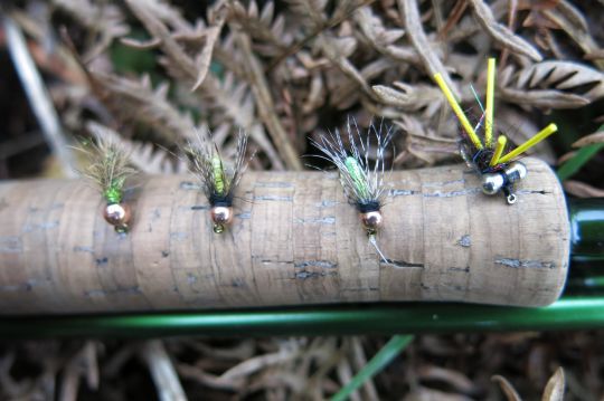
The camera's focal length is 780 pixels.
- Euclidean distance the fly fishing fly located at (491, 149) to the brown dead leaf located at (553, 85): 3 cm.
- the olive bodied fly located at (360, 172) long side: 3 cm.
- camera-to-olive bodied fly located at (360, 172) distance: 15 cm.
- the fly fishing fly located at (491, 149) estimated length: 3 cm.
